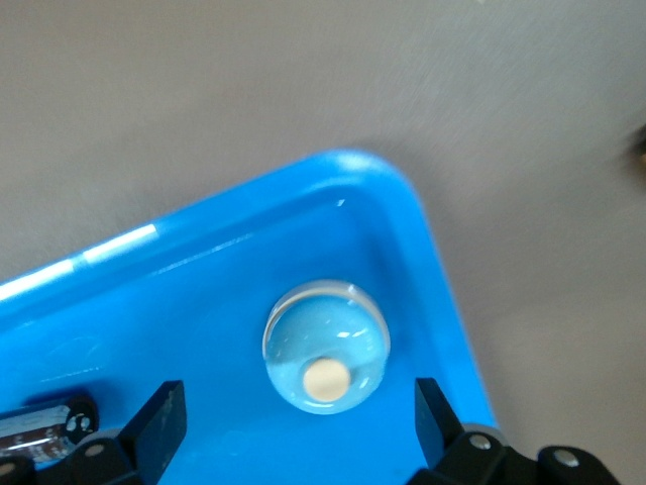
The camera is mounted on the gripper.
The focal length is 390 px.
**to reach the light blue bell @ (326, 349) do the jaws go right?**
Yes.

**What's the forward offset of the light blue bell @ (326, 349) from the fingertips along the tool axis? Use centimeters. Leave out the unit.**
1

